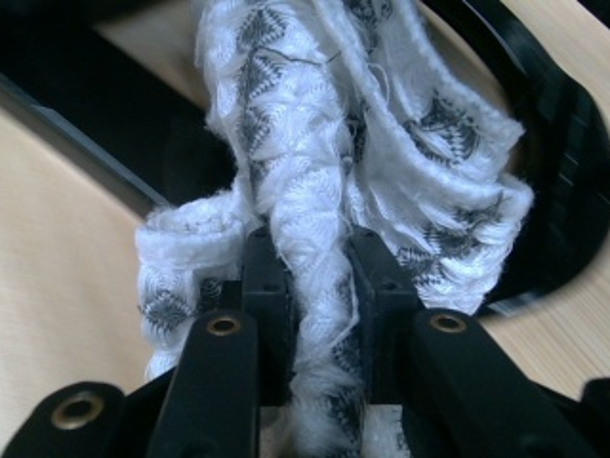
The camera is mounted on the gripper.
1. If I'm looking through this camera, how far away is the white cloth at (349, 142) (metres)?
approximately 0.099 metres
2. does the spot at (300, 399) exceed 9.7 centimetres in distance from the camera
no
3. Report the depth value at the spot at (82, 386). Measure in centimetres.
approximately 5.8 centimetres
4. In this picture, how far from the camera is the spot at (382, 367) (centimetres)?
approximately 7.7 centimetres
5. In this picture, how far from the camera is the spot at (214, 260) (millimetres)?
approximately 90 millimetres
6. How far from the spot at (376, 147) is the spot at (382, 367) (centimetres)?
approximately 5.1 centimetres
